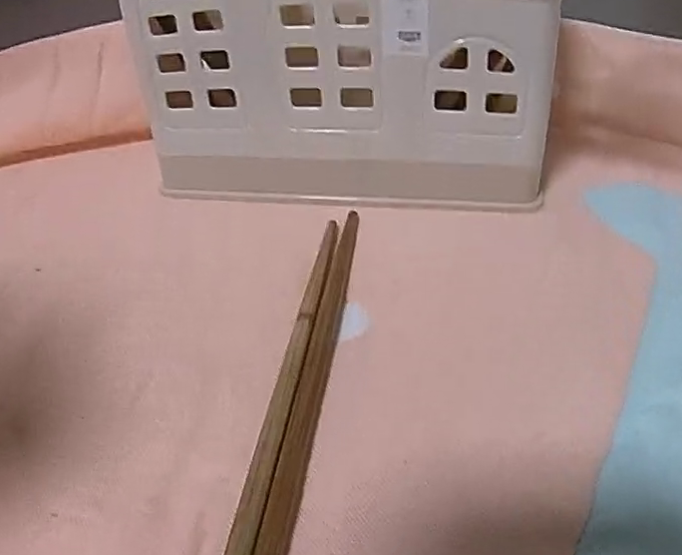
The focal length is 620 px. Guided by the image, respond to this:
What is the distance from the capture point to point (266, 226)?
0.901 feet

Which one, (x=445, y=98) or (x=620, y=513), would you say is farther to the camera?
(x=445, y=98)

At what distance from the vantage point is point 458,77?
0.25 meters

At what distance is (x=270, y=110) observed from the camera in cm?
26.9

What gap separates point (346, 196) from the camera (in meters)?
0.29

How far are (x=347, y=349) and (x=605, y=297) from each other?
10.7 cm

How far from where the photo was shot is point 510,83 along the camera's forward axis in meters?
0.25

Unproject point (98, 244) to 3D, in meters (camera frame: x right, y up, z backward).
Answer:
(-0.113, 0.020, -0.275)

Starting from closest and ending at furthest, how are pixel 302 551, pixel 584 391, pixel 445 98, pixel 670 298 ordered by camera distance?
pixel 302 551 → pixel 584 391 → pixel 670 298 → pixel 445 98

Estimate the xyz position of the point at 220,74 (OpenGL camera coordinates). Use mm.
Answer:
(-51, 93, -263)

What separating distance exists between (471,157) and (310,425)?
15.1 centimetres

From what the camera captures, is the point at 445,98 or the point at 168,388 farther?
the point at 445,98

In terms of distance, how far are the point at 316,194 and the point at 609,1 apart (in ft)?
0.69

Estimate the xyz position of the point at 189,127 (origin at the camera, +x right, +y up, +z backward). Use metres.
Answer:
(-0.070, 0.074, -0.284)

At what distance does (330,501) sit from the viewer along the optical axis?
15.7cm

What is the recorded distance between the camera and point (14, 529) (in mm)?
150

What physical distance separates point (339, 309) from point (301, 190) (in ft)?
0.29

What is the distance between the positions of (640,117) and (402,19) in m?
0.18

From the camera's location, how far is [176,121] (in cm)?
28.4

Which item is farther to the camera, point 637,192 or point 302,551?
point 637,192

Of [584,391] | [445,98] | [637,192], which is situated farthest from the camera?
[637,192]

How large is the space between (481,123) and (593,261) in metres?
0.07

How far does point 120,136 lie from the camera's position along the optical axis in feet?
1.20
